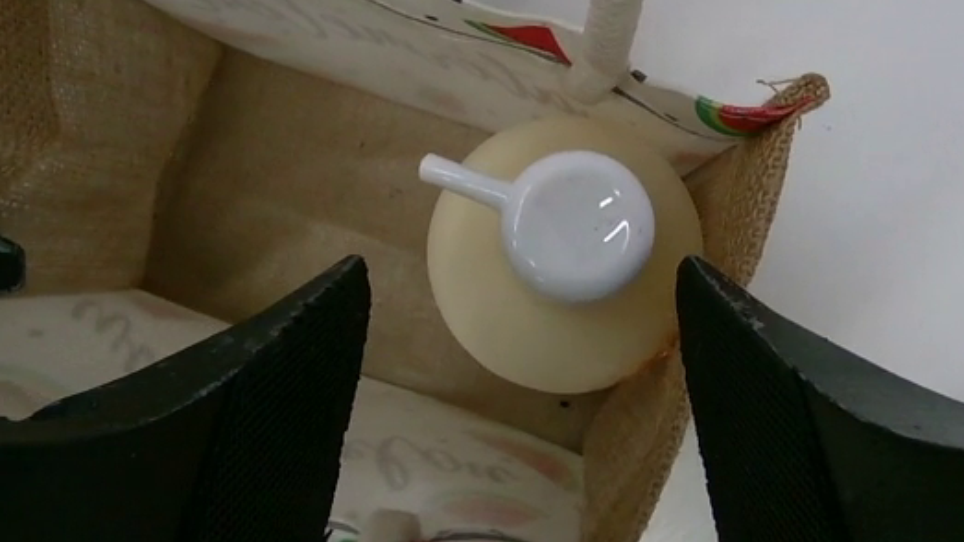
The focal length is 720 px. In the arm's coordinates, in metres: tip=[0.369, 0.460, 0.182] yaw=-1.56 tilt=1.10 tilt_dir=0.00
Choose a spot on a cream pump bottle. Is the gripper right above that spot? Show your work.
Cream pump bottle: pixel (566, 332)
Where the gripper would land: (520, 270)
Error right in the picture ≈ 0.012 m
Error up in the picture ≈ -0.012 m
Picture right, in the arm's axes = (cos(yaw), sin(yaw)) = (cos(-1.56), sin(-1.56)) = (0.011, -1.000)
Picture up, in the arm's axes = (-sin(yaw), cos(yaw)) = (1.000, 0.011)
Move = error right * picture right + error up * picture up = 0.012 * (0.011, -1.000) + (-0.012) * (1.000, 0.011) = (-0.012, -0.012) m
Target = tip + move = (0.369, 0.460) + (-0.012, -0.012) = (0.357, 0.448) m
Distance to move = sqrt((-0.012)^2 + (-0.012)^2) = 0.017 m
Lined up (within 0.02 m)? 0.017 < 0.02, so yes
